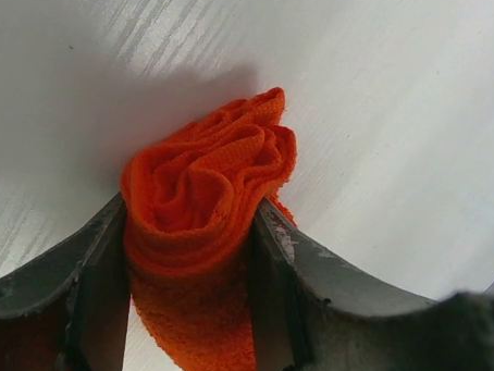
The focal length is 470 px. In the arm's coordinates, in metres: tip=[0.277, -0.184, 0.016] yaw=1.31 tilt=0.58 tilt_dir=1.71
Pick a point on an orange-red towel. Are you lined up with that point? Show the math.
Orange-red towel: pixel (198, 178)
Going straight down, the gripper lands at: (172, 181)
Error right in the image ~ -0.005 m (measured in the arm's xy plane; from this camera angle, the point appears right of the landing spot)
Error up in the image ~ 0.022 m
Image right, in the arm's axes = (cos(yaw), sin(yaw)) = (cos(1.31), sin(1.31)) = (0.258, 0.966)
Image up, in the arm's axes = (-sin(yaw), cos(yaw)) = (-0.966, 0.258)
Move = error right * image right + error up * image up = -0.005 * (0.258, 0.966) + 0.022 * (-0.966, 0.258) = (-0.023, 0.001) m
New position = tip + move = (0.277, -0.184) + (-0.023, 0.001) = (0.254, -0.183) m
Distance to move = sqrt((-0.023)**2 + 0.001**2) = 0.023 m
Lined up (within 0.02 m)? 0.023 >= 0.02, so no
